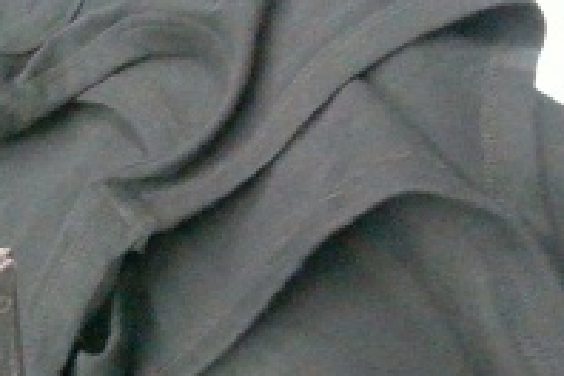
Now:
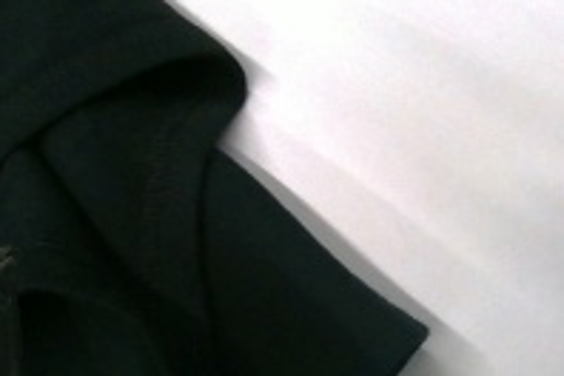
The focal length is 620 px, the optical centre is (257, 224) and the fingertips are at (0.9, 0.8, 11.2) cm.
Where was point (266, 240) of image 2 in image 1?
out of view
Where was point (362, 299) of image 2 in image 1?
out of view
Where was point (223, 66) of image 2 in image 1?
[534, 12]
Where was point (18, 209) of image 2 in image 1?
[367, 127]
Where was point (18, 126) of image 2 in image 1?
[354, 59]
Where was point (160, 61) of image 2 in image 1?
[485, 5]
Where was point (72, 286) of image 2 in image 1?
[445, 188]
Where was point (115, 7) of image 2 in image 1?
out of view
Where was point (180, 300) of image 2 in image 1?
[524, 213]
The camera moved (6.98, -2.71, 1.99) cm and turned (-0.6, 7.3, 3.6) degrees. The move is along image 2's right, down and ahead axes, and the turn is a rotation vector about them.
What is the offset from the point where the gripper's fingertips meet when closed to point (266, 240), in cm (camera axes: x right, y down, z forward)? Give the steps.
Match in image 1: out of view, so can't triangulate
Depth by eye ≈ 16.1 cm
Right of the camera = (x - centre x) * depth / focal length = (266 - 257) * 16.1 / 620 = 0.2 cm
Down from the camera = (y - centre y) * depth / focal length = (240 - 224) * 16.1 / 620 = 0.4 cm
Offset = (right, down, depth) - fingertips = (0.2, 0.4, 16.1) - (0.9, 0.8, 11.2) = (-0.7, -0.4, 4.9) cm
Would closing now pinch that exact spot? no
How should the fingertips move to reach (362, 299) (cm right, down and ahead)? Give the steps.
Match in image 1: out of view, so can't triangulate
Depth by eye ≈ 15.0 cm
Right of the camera = (x - centre x) * depth / focal length = (362 - 257) * 15.0 / 620 = 2.5 cm
Down from the camera = (y - centre y) * depth / focal length = (299 - 224) * 15.0 / 620 = 1.8 cm
Offset = (right, down, depth) - fingertips = (2.5, 1.8, 15.0) - (0.9, 0.8, 11.2) = (1.6, 1.0, 3.8) cm
Would closing now pinch that exact spot? no
